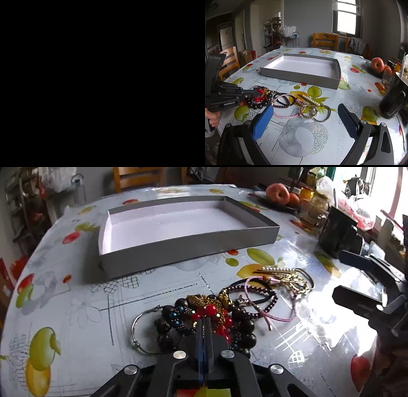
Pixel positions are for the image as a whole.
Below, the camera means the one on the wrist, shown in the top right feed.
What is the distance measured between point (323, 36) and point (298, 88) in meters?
1.26

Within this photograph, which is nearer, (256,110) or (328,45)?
(256,110)

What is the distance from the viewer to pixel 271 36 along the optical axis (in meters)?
2.09

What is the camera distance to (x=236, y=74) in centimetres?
32.8

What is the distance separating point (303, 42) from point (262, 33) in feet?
5.61

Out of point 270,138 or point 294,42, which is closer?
point 270,138

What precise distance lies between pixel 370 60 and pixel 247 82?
0.86 meters

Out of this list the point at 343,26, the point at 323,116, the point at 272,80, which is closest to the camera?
the point at 323,116

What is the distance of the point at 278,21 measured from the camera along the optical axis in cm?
211.8

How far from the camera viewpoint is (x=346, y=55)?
0.57 m

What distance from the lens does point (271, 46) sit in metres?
2.31

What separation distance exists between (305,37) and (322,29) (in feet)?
1.08

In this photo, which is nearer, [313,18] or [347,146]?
[347,146]

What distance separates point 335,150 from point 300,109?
0.375 feet

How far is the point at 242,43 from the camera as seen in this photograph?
229.8 cm

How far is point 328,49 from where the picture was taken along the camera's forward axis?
4.205 ft

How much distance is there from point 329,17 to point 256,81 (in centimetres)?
145.6

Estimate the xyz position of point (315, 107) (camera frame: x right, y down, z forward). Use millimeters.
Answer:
(20, 58, 183)

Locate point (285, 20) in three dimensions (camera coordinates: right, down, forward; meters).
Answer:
(-0.404, -1.225, 1.235)

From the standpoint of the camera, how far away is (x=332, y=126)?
0.482 feet

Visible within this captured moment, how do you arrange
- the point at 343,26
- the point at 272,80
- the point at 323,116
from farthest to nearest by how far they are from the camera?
the point at 343,26, the point at 272,80, the point at 323,116

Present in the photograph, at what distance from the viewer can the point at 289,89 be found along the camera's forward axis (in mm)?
245

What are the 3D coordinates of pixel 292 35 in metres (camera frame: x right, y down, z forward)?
(-0.229, -0.770, 1.183)
